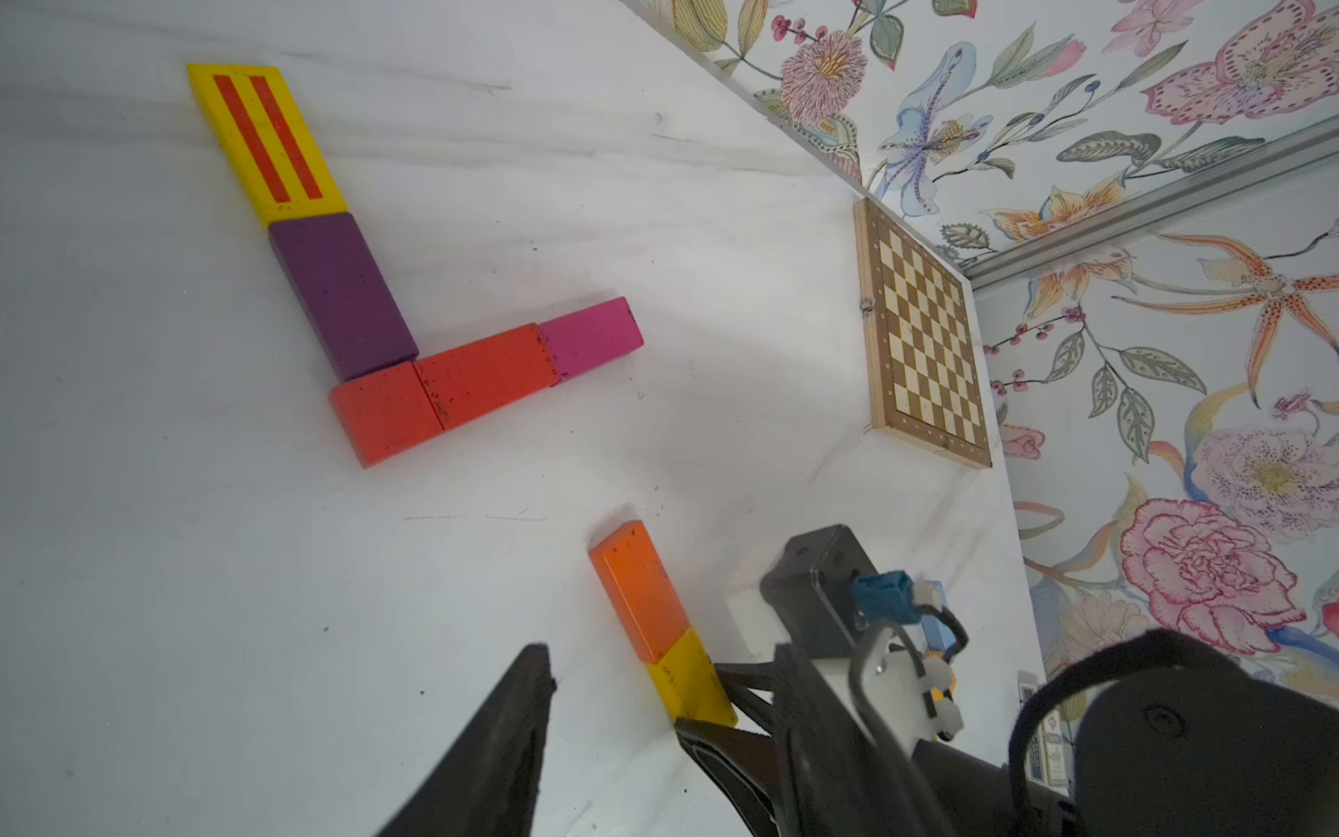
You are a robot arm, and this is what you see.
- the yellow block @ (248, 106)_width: 1 inch
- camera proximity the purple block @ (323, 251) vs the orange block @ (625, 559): The purple block
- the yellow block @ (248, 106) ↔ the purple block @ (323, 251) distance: 2 inches
